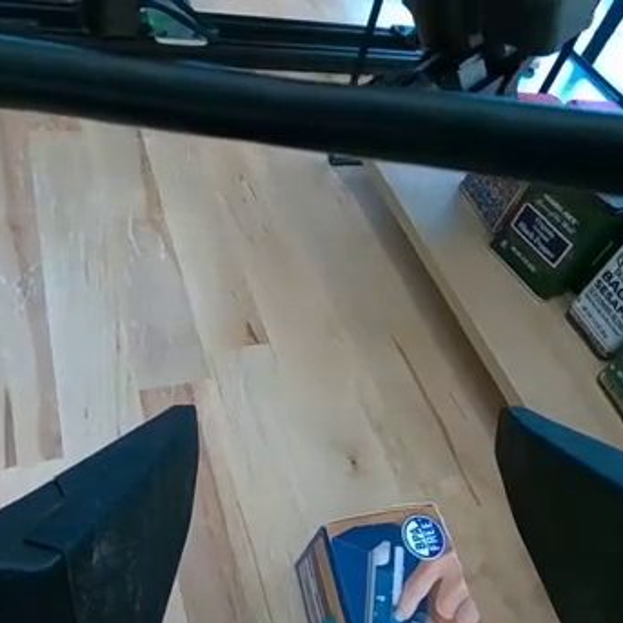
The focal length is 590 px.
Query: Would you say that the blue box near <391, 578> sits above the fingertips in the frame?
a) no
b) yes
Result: a
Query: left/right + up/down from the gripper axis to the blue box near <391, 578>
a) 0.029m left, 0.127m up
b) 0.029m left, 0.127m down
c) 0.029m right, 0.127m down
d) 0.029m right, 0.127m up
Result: c
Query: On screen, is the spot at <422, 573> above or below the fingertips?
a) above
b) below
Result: b
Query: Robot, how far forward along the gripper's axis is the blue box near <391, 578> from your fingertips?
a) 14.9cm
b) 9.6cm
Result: b
